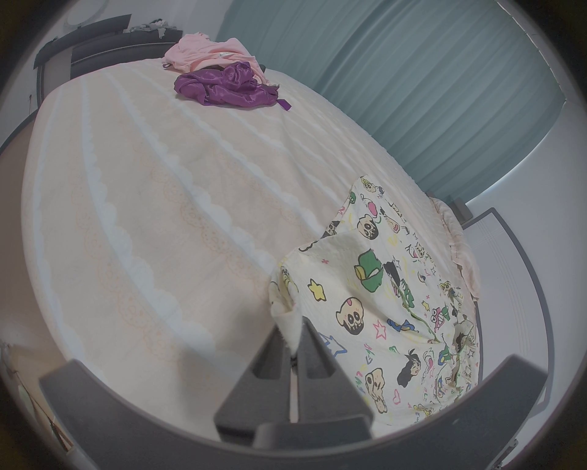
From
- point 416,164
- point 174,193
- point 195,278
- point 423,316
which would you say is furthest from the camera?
point 416,164

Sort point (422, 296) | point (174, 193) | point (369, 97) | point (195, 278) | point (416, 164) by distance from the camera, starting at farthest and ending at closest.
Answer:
point (416, 164)
point (369, 97)
point (422, 296)
point (174, 193)
point (195, 278)

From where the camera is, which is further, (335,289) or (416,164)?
(416,164)

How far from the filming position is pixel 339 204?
0.738 feet

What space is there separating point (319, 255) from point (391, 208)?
0.971ft

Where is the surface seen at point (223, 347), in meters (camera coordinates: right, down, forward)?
(-0.045, 0.074, 0.085)

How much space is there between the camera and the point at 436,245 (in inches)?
17.92

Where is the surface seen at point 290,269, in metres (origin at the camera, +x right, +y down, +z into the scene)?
(-0.002, 0.029, 0.130)

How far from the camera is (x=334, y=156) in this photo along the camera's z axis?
326 mm

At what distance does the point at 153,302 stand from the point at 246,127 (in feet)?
0.882

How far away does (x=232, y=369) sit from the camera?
0.260 feet

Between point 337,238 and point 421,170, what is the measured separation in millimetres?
1664

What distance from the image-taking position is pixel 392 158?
943 millimetres

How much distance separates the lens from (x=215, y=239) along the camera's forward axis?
0.120 metres

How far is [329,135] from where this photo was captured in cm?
39.5

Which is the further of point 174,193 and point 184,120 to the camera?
point 184,120

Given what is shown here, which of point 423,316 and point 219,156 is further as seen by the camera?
point 423,316

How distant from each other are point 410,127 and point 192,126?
1.576 m

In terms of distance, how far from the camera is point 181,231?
0.355 feet

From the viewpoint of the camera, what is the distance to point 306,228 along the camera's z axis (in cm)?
17.2

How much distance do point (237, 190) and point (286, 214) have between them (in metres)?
0.057

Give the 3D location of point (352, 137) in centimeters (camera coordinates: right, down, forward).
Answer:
(23.7, -38.4, 54.6)
